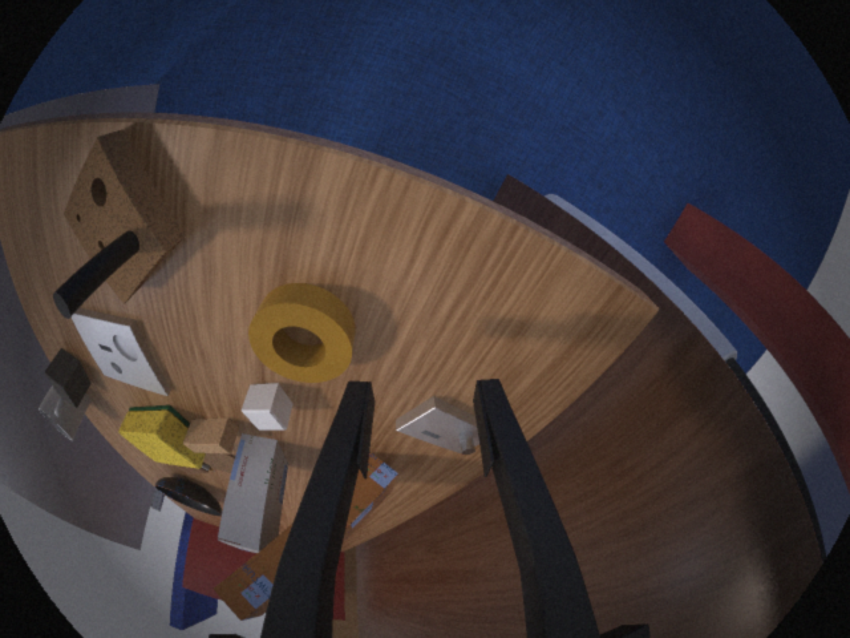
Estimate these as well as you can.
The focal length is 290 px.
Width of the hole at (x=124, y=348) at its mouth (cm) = 3 cm
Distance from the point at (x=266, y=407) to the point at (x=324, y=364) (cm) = 7 cm
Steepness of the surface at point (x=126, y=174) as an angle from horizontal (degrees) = 90°
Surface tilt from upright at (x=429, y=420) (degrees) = 89°
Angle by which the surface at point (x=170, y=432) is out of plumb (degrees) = 0°
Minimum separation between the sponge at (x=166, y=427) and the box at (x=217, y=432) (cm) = 1 cm
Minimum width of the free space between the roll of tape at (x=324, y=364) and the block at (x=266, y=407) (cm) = 3 cm
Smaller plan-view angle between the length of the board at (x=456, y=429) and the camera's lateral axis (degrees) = 44°
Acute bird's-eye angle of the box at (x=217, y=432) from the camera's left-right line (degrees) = 12°
